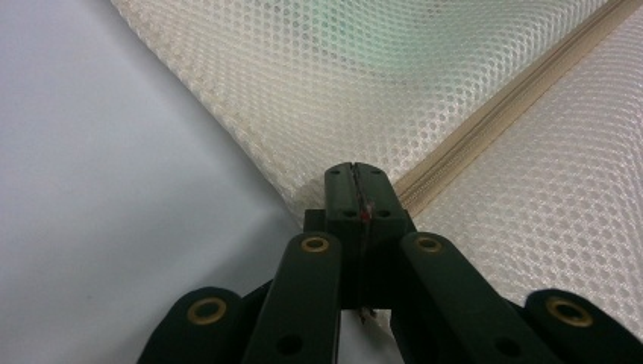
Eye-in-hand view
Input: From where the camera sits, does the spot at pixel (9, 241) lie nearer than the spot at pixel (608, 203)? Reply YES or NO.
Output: YES
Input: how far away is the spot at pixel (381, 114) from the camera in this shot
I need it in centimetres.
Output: approximately 11.9 centimeters
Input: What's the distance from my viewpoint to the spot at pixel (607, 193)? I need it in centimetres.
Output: approximately 12.5 centimeters
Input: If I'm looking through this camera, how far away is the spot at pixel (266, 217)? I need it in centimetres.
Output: approximately 10.3 centimeters
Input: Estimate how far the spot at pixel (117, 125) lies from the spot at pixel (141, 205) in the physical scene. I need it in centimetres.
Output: approximately 3.2 centimeters
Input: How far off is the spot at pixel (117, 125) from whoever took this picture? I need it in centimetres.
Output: approximately 11.3 centimeters
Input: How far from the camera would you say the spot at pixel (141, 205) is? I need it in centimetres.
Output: approximately 10.2 centimeters
